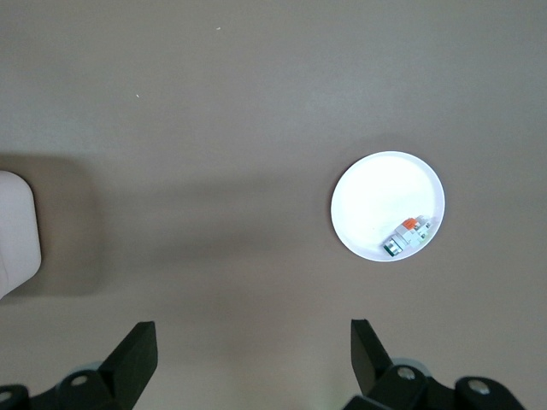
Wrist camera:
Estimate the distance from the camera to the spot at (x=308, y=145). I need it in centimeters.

54.2cm

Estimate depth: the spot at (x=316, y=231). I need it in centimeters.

57.0cm

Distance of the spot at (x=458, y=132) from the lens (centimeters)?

53.0cm

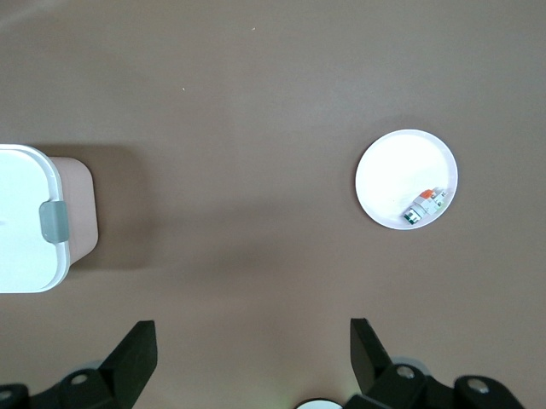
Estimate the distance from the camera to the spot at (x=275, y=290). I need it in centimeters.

67.1cm

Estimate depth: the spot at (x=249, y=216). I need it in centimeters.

64.9cm

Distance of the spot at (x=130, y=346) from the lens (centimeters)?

12.5cm

